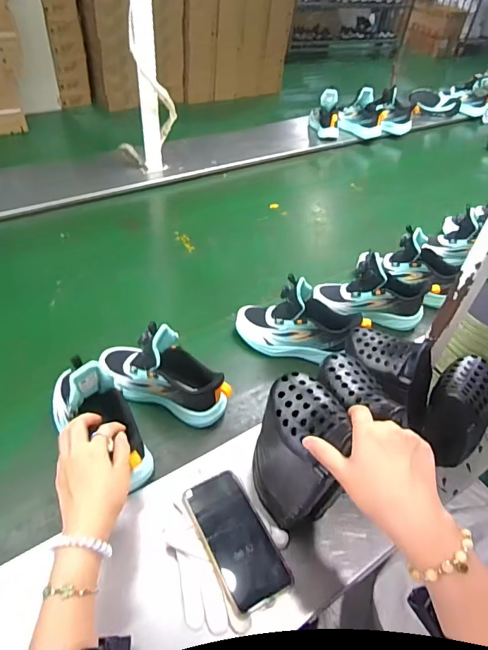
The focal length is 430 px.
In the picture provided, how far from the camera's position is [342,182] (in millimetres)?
1389

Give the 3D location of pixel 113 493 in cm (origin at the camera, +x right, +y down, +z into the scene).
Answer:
(-13.9, 18.1, 46.0)

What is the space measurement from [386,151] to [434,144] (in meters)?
0.300

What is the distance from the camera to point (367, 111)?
1478mm

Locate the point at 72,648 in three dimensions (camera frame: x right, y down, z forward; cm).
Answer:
(-14.9, 28.0, 37.1)

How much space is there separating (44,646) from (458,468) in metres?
0.557

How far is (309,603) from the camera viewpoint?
49.7 cm

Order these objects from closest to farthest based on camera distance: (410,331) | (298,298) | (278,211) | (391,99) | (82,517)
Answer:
(82,517) → (298,298) → (410,331) → (278,211) → (391,99)

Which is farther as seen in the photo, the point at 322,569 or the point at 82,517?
the point at 322,569

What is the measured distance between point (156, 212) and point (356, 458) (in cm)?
104.8

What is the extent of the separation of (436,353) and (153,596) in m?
0.469

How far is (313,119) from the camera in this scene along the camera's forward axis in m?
1.485

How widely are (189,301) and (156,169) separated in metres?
0.379

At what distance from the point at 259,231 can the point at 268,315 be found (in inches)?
18.16

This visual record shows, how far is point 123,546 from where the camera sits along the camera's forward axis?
531mm

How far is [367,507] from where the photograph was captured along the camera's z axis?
367mm

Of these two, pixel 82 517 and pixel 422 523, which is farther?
pixel 82 517

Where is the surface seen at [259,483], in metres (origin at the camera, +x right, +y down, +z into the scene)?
(0.020, 0.212, 0.570)

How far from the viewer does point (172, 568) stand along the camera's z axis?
0.503 meters

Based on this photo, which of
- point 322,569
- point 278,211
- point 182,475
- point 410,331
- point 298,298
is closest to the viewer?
point 322,569

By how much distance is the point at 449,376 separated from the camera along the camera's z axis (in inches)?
23.14

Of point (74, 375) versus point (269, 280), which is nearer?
point (74, 375)

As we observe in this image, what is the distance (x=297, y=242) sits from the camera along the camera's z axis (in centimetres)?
115.3
